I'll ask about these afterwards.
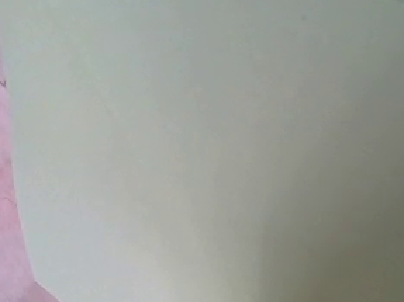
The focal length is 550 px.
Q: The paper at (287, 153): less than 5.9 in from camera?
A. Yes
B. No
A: A.
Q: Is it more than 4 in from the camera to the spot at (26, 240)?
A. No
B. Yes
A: B.
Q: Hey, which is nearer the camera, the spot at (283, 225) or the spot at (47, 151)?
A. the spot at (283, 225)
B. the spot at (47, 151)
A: A.
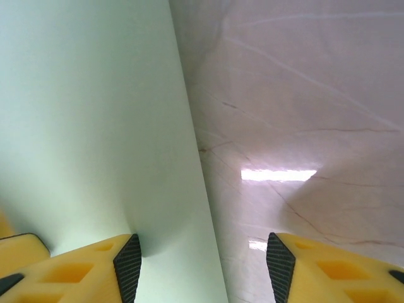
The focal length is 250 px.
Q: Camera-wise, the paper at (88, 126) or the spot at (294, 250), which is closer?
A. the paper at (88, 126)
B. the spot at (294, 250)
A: B.
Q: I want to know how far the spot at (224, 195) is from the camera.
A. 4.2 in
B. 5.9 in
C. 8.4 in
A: A.
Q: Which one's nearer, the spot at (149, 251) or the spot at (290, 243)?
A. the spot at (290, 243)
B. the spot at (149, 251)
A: A.
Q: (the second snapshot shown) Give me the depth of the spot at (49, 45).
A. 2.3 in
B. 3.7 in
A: B.
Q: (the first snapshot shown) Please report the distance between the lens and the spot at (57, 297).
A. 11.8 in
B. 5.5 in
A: B.
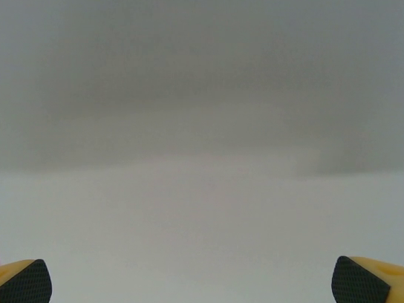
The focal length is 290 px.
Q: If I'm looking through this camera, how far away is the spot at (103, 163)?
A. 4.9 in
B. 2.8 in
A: A.
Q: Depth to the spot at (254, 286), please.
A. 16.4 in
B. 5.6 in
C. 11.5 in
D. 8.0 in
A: B.
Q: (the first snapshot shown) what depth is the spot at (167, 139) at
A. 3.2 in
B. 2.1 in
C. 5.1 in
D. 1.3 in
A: A.
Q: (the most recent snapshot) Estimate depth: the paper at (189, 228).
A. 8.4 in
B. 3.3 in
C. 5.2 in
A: C.
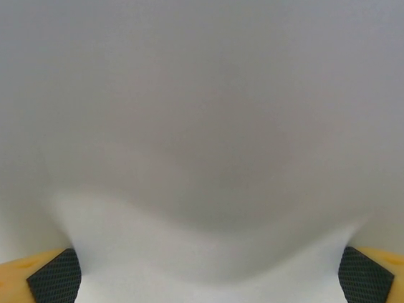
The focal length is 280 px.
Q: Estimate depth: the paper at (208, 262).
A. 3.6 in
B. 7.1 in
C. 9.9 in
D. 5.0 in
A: A.
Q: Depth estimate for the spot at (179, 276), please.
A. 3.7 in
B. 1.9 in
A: A.
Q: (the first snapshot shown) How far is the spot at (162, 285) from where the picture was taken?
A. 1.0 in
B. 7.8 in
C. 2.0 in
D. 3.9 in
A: D.
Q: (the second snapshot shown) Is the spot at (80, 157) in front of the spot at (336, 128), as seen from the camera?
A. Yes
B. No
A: B.
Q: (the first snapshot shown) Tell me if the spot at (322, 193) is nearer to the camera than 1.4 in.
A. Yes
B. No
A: B.
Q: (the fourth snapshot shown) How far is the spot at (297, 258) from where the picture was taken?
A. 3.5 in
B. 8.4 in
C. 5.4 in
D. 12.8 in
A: A.
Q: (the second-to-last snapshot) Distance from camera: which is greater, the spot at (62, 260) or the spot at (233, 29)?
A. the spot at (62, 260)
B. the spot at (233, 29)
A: A.
